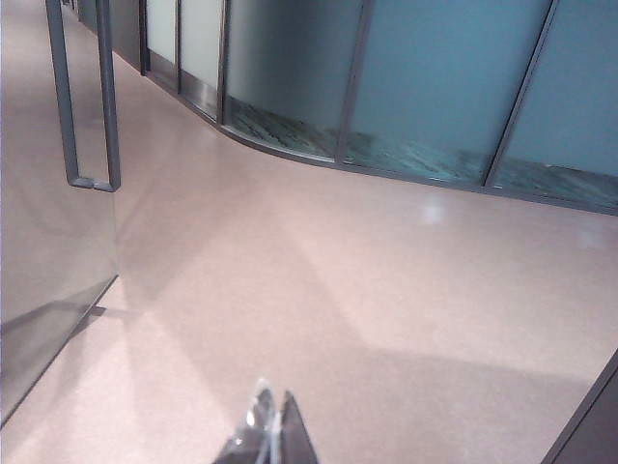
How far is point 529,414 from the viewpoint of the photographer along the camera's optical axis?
123.3 cm

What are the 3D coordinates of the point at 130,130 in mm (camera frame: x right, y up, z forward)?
(-1097, 607, 2593)

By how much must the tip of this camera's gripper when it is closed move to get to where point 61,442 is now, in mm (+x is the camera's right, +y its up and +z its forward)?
(-547, -416, 859)

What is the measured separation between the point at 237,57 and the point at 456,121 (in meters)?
1.298

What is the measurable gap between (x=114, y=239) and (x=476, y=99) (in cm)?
194.4

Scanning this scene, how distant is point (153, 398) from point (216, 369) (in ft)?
0.568

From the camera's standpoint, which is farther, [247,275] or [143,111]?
[143,111]

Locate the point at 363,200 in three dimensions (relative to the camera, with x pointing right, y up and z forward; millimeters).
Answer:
(241, 170, 2275)

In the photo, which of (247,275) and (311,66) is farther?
(311,66)

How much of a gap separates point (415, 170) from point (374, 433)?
1821 mm

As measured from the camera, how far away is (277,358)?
1.259m

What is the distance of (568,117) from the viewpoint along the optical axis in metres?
2.409

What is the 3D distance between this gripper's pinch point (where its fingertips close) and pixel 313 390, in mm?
1152

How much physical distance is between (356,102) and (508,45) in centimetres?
80.9

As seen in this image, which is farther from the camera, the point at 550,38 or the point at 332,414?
the point at 550,38

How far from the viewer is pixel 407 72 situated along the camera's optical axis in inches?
92.09

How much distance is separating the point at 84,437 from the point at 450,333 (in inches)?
42.90

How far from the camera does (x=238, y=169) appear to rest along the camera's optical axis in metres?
2.358

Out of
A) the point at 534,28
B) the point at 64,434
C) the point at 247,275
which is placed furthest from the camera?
the point at 534,28

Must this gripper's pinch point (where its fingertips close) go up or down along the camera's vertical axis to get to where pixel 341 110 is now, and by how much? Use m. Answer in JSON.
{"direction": "up", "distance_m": 0.728}

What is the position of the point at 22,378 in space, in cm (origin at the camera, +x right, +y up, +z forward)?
(-68.9, -34.0, 102.8)

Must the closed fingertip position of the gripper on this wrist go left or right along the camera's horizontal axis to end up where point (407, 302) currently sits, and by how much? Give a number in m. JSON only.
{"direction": "right", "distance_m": 0.338}

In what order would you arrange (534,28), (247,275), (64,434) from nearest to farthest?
(64,434), (247,275), (534,28)

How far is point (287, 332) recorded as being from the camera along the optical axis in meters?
1.357

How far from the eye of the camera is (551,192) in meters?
2.654

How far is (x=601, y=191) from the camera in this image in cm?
263.4

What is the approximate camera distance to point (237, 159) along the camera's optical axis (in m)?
2.474
